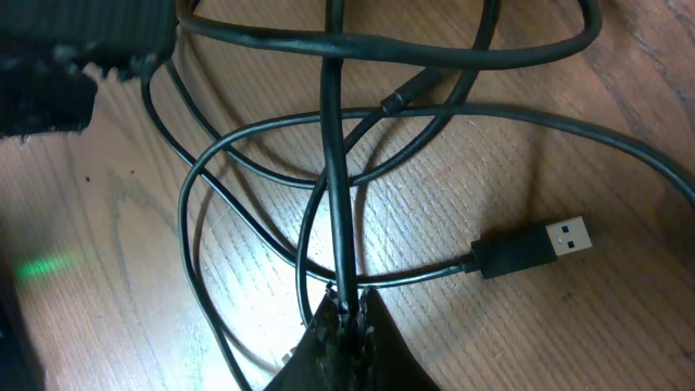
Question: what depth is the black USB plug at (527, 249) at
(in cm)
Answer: Roughly 13.2 cm from the viewpoint.

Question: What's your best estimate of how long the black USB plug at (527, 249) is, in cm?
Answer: It's 4.2 cm long.

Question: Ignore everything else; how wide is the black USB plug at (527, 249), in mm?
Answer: Best guess: 14 mm.

